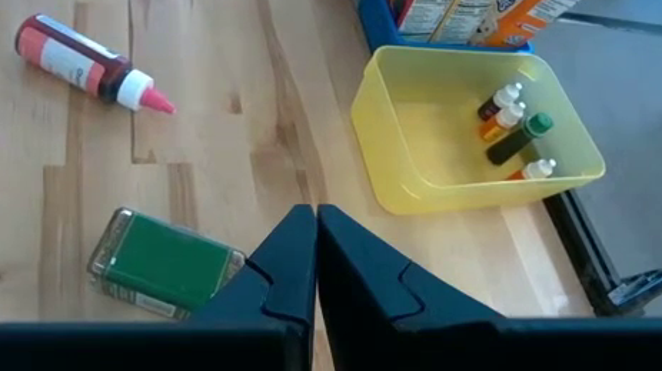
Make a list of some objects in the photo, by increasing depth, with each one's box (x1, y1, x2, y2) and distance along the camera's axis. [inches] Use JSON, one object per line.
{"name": "green-capped container", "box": [87, 208, 246, 318], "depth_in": 10.1}
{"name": "red bottle with pink tip", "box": [16, 14, 176, 114], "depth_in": 12.6}
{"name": "small dropper bottle", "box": [506, 158, 556, 180], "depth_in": 15.1}
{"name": "small dropper bottle", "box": [479, 103, 526, 143], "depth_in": 16.4}
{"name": "small dropper bottle", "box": [478, 83, 523, 121], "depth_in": 16.6}
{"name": "yellow plastic bin", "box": [352, 47, 605, 214], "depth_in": 16.8}

